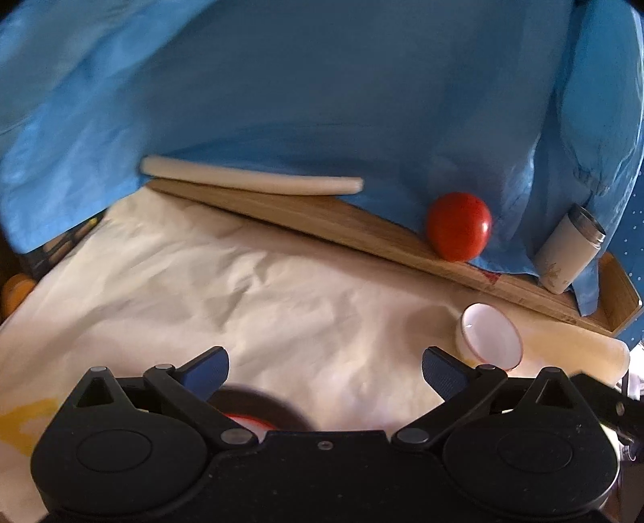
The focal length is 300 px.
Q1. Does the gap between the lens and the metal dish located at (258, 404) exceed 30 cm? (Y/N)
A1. N

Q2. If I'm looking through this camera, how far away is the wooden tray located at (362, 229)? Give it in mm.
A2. 292 mm

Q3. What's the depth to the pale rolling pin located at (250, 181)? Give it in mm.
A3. 277 mm

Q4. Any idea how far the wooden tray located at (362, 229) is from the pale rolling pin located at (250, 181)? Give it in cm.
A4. 12.0 cm

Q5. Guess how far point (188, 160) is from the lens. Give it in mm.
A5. 276 mm

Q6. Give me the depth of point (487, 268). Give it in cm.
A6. 29.9 cm

